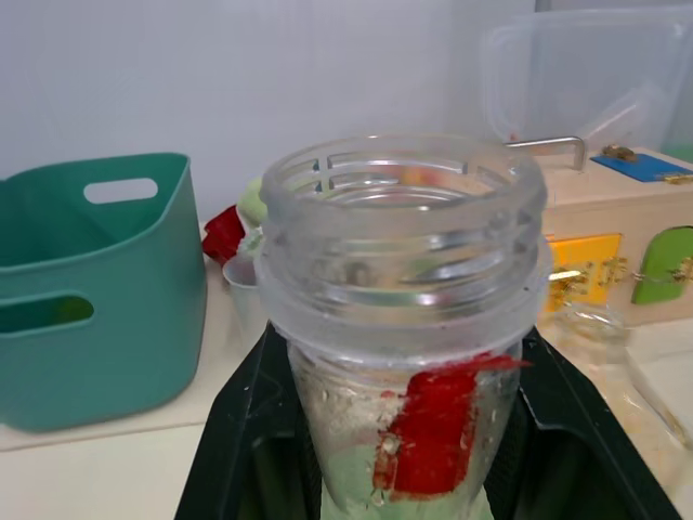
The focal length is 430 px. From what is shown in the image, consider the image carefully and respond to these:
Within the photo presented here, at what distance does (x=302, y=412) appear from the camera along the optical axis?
0.06m

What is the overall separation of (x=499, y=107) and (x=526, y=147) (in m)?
0.15

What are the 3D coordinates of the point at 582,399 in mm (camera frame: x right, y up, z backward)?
(35, -21, -62)

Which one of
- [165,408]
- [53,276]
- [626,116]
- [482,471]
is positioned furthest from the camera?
[626,116]

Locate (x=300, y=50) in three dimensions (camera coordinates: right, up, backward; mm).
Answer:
(-66, 310, -635)

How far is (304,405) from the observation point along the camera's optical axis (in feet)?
0.20

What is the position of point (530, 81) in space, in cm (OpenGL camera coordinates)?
(20.5, 19.6, -46.9)

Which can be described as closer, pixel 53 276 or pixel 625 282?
pixel 53 276

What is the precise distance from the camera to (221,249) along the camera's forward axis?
1.688 ft

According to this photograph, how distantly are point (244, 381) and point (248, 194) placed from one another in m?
0.51

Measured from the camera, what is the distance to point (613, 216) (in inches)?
13.45

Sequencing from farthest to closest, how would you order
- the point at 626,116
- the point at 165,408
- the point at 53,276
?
the point at 626,116 > the point at 165,408 > the point at 53,276

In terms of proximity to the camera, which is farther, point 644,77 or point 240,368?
point 644,77

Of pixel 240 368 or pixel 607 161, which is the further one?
pixel 607 161

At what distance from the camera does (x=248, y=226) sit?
20.82 inches

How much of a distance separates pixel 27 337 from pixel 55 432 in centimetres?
10.2

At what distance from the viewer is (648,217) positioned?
0.35m

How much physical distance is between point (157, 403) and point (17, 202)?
0.25 m

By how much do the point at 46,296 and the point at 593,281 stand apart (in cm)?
40.7

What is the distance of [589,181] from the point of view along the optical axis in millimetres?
364

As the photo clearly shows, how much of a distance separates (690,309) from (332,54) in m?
0.55

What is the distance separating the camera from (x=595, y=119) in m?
0.45

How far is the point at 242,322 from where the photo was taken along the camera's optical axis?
35.9 centimetres
